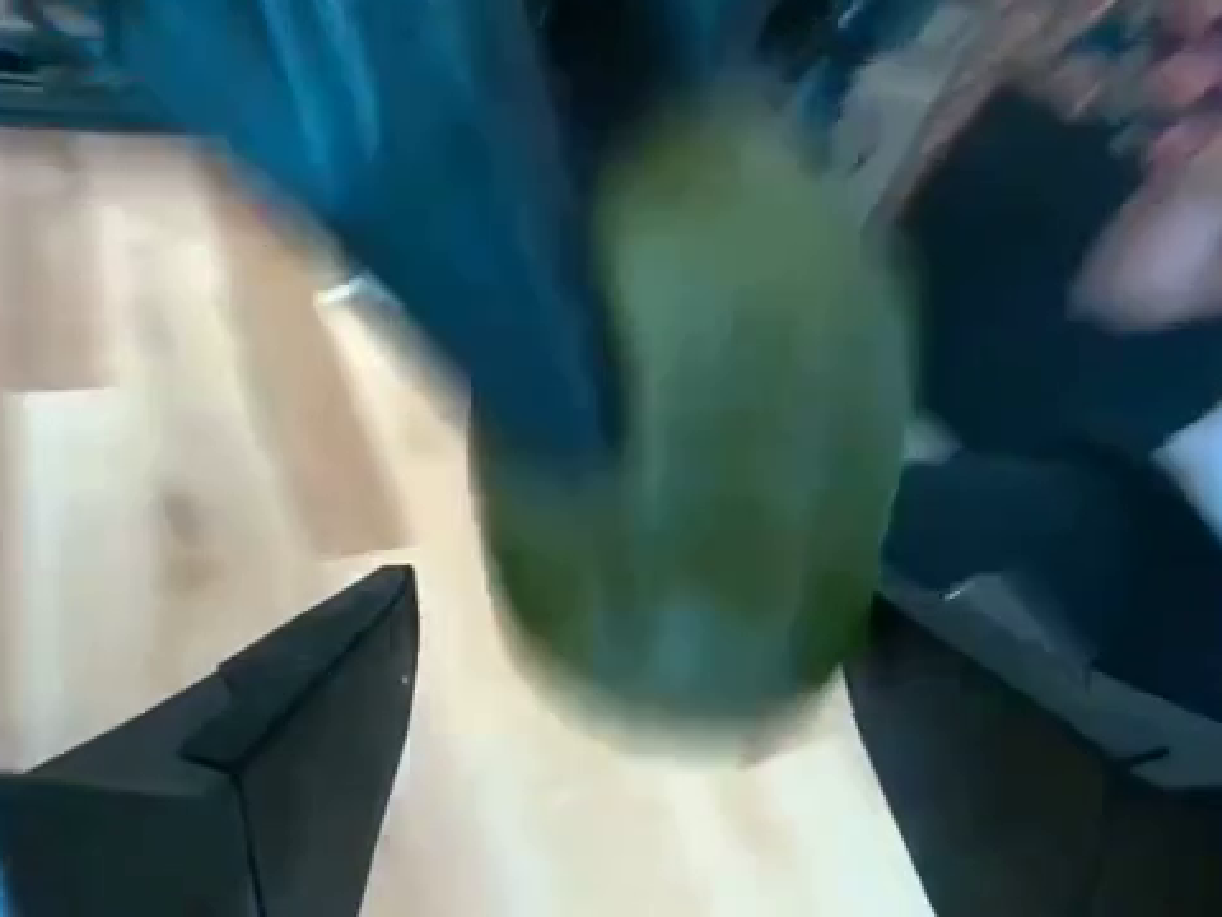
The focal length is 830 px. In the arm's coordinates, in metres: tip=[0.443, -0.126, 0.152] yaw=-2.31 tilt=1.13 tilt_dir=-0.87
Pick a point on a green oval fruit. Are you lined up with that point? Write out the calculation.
Green oval fruit: at (686, 561)
Going straight down, the gripper lands at: (634, 609)
Error right in the image ~ -0.005 m (measured in the arm's xy plane; from this camera angle, the point appears right of the landing spot)
Error up in the image ~ -0.014 m (measured in the arm's xy plane; from this camera angle, the point appears above the landing spot)
Image right, in the arm's axes = (cos(yaw), sin(yaw)) = (cos(-2.31), sin(-2.31)) = (-0.674, -0.739)
Image up, in the arm's axes = (-sin(yaw), cos(yaw)) = (0.739, -0.674)
Move = error right * image right + error up * image up = -0.005 * (-0.674, -0.739) + (-0.014) * (0.739, -0.674) = (-0.007, 0.013) m
Goal = tip + move = (0.443, -0.126) + (-0.007, 0.013) = (0.436, -0.113) m
Distance to move = sqrt((-0.007)**2 + 0.013**2) = 0.015 m
Lined up (within 0.02 m)? 0.015 < 0.02, so yes
